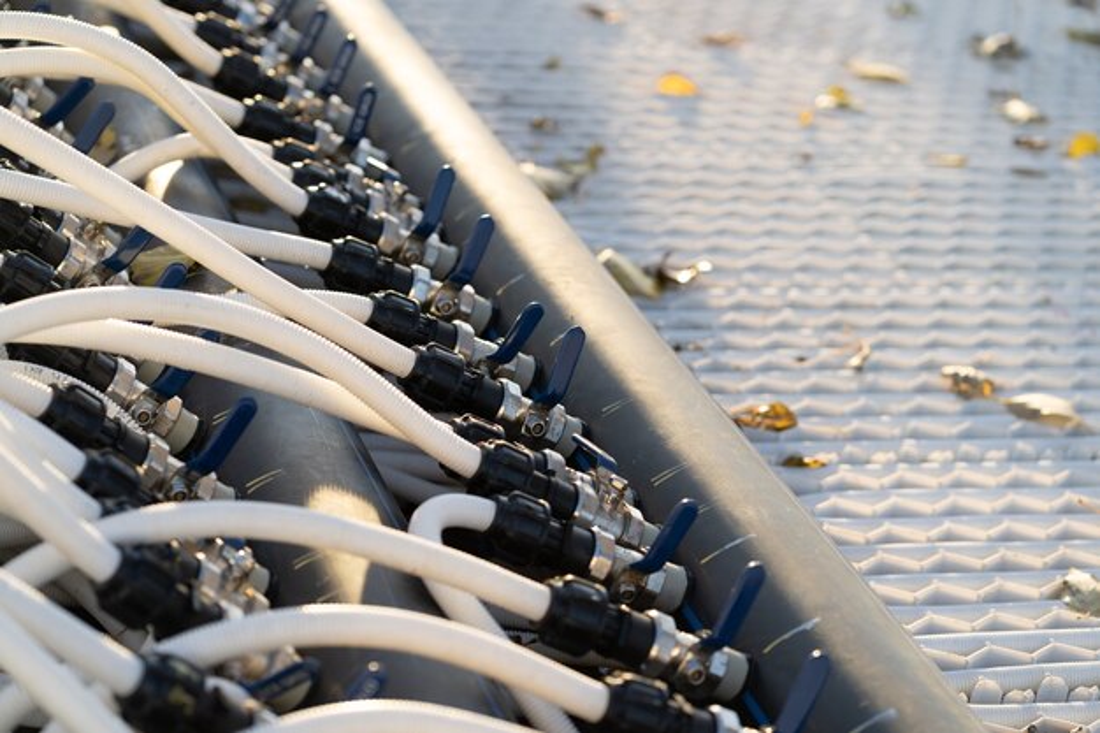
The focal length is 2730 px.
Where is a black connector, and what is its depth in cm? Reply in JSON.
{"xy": [155, 591], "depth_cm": 213.6}
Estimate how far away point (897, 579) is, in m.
2.903
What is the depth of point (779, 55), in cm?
459.7
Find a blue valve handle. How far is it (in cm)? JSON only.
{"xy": [737, 607], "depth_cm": 234.1}
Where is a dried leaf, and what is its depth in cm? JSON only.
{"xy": [1044, 410], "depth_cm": 332.4}
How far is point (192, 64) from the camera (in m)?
3.342
